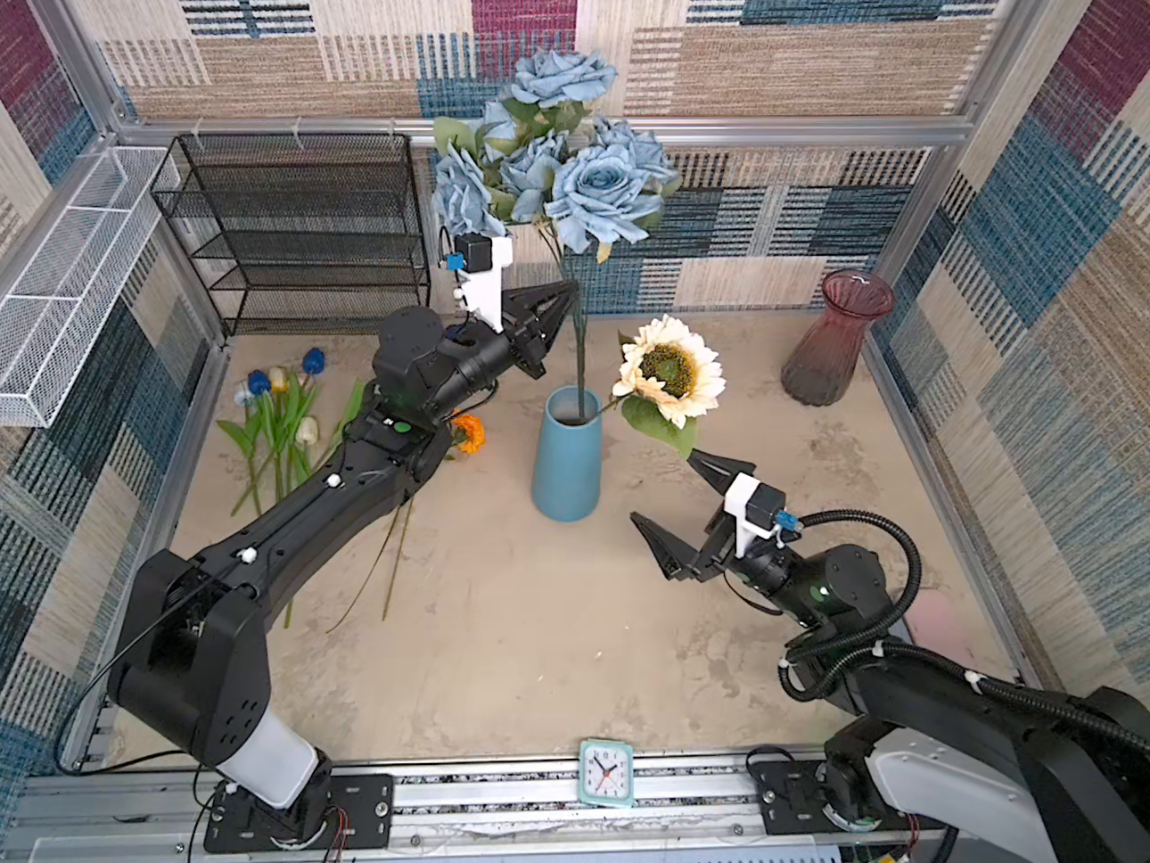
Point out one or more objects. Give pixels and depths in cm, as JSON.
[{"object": "small teal alarm clock", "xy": [604, 768], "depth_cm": 75.7}, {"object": "tulip bunch with green leaves", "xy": [276, 423], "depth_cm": 106.6}, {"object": "aluminium front rail", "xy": [687, 834], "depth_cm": 73.7}, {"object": "black wire shelf rack", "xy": [286, 234], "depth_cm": 112.1}, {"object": "red ribbed glass vase", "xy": [820, 372], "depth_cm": 106.9}]
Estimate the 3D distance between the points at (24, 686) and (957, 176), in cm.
142.3
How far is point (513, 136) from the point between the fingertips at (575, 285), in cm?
16.4
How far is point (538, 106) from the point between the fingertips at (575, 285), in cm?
18.4
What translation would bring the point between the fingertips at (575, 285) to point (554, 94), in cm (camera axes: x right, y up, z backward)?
-2.8, 14.8, 12.3
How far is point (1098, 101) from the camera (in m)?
0.775
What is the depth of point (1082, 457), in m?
0.807
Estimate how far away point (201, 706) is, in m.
0.440
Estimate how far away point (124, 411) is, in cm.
98.1
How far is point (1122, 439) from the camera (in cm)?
75.0
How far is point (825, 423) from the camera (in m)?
1.101
